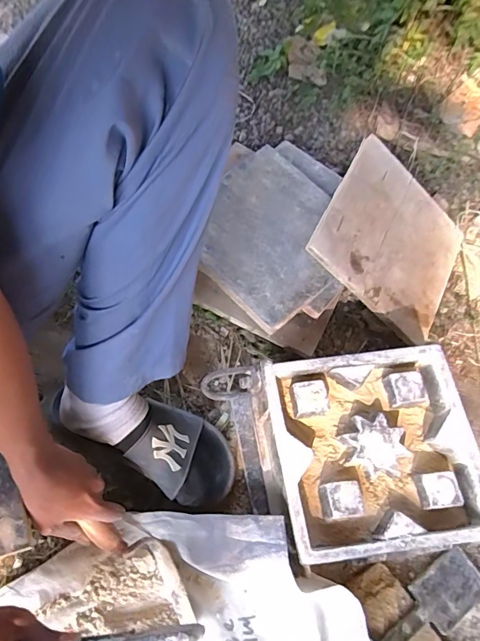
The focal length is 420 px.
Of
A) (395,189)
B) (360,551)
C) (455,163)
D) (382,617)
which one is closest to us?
(360,551)

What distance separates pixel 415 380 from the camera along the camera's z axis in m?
0.550

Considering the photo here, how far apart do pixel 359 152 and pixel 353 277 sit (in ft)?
0.697

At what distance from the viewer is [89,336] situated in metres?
0.454

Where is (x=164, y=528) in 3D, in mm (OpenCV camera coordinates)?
(-96, 262, 497)

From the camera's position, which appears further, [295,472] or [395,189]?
[395,189]

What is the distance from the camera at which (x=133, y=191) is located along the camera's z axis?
13.91 inches

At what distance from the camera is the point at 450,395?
1.794 feet

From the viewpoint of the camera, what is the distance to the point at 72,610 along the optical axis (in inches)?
18.41

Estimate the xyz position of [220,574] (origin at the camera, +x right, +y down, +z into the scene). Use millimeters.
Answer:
(-23, 294, 459)

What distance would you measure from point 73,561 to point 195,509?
0.169 m

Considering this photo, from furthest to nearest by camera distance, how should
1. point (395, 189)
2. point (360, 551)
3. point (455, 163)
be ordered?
point (455, 163), point (395, 189), point (360, 551)

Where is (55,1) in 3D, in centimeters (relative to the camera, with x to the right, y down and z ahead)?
(-12.7, -21.3, 29.9)

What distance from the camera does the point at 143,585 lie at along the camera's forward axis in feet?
1.651

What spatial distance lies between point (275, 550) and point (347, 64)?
0.888 m

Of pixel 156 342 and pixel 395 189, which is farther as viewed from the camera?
pixel 395 189

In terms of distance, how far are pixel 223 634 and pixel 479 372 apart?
0.550 metres

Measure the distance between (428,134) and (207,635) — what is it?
93.1 cm

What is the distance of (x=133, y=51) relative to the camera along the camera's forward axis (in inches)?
11.47

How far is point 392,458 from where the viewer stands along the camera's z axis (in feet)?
1.651

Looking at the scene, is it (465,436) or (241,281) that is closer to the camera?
(465,436)

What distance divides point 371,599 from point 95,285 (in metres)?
0.510

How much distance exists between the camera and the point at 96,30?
288 mm
